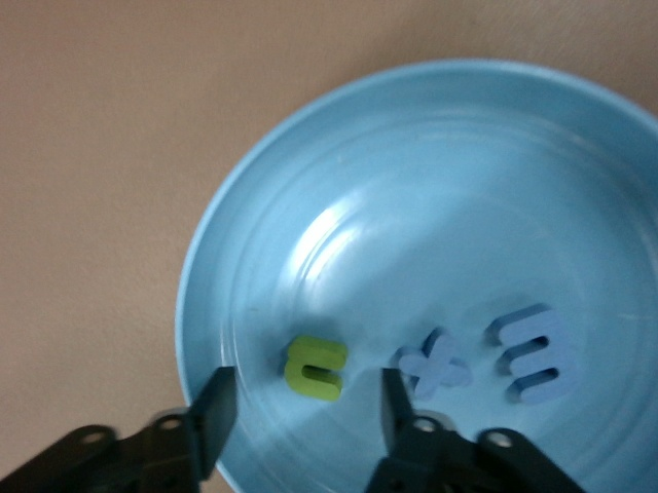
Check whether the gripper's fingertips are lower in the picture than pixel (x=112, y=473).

No.

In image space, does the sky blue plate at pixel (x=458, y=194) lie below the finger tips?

No.

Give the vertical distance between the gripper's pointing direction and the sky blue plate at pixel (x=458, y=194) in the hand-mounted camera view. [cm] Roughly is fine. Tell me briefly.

Estimate: 8cm up.

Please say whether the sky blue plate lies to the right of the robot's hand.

Yes.

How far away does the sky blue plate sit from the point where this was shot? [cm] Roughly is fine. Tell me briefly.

I'd estimate 15cm.

